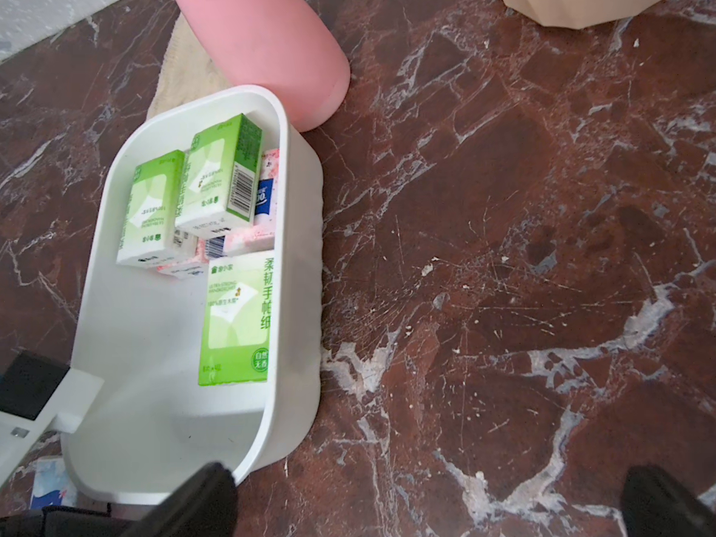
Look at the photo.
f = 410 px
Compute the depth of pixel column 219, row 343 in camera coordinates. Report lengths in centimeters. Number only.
26.1
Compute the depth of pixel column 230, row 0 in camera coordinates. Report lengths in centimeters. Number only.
26.7
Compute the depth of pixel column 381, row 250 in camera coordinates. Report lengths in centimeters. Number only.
29.4
